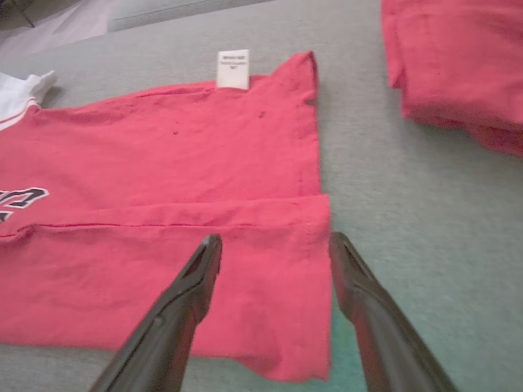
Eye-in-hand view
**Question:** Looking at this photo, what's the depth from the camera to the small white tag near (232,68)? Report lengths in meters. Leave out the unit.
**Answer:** 0.229

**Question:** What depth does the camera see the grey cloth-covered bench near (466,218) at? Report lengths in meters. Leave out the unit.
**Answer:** 0.149

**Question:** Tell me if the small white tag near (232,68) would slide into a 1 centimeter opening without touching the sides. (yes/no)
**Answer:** No

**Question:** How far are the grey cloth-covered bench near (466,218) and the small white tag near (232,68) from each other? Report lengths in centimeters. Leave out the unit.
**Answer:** 20.2

